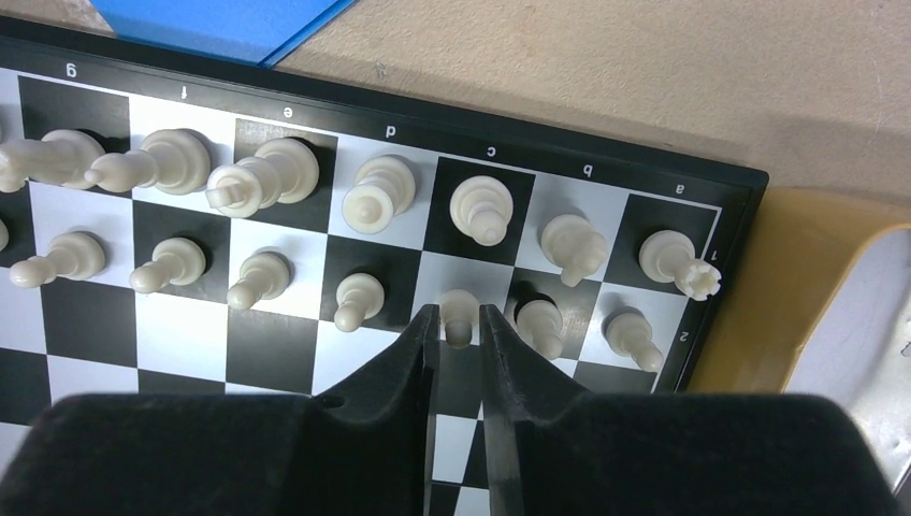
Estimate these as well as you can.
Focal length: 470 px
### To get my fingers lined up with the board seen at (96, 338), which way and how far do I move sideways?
For the board seen at (96, 338): 12.9 cm to the left.

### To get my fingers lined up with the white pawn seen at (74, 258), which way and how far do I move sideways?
For the white pawn seen at (74, 258): 12.3 cm to the left.

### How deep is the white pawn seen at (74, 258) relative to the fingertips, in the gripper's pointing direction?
Close to 1.2 cm.

